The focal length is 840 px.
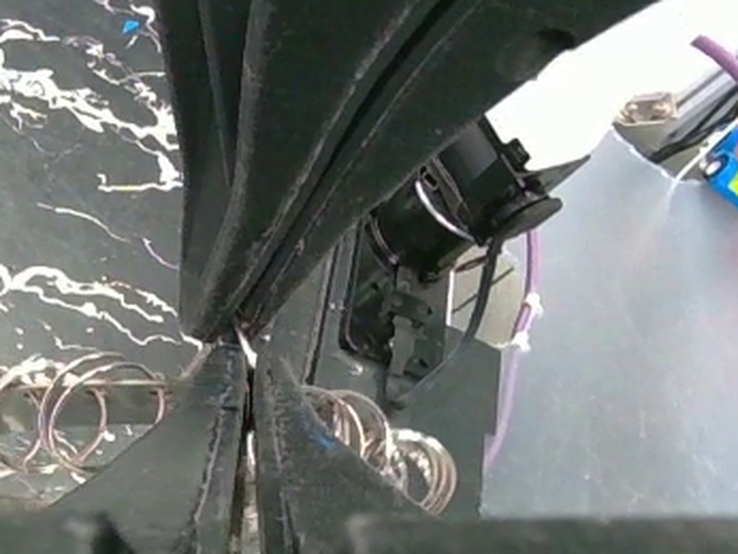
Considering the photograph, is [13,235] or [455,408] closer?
[13,235]

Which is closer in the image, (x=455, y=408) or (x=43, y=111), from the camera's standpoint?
(x=43, y=111)

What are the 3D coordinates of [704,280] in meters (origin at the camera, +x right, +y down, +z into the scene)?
(0.283, 0.002, 0.751)

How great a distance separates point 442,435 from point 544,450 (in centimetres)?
8.2

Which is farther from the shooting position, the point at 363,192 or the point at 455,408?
the point at 455,408

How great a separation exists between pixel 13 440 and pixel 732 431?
53.2 centimetres

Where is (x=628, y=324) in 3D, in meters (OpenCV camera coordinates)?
(0.195, 0.036, 0.666)

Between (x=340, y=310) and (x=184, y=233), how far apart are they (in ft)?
1.22

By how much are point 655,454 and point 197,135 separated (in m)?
0.54

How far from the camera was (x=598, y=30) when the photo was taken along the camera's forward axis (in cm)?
9.7

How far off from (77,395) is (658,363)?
445 mm

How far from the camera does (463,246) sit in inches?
20.94

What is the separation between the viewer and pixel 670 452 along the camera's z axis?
0.62m

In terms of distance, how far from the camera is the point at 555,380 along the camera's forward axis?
594mm

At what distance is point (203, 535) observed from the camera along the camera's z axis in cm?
7.1

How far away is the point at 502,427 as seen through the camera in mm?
548

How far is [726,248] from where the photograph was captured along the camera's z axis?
2.608 feet

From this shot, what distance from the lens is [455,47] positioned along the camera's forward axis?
0.321 ft

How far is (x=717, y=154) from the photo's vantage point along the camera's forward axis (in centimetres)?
82.1

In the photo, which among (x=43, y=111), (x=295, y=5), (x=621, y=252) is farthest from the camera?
(x=621, y=252)

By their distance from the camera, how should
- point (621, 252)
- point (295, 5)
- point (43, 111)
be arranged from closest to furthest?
point (295, 5) → point (43, 111) → point (621, 252)

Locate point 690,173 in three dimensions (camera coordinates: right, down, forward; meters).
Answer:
(0.295, -0.097, 0.817)

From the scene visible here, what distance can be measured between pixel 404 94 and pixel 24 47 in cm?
45.5
